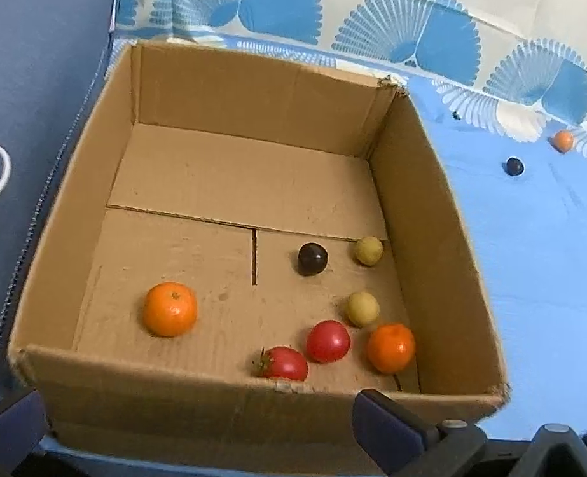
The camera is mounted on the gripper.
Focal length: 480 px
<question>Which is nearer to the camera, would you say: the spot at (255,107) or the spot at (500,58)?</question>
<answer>the spot at (255,107)</answer>
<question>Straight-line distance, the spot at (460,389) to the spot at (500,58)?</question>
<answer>~68.4 cm</answer>
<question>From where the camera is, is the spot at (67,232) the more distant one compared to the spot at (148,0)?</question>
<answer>no</answer>
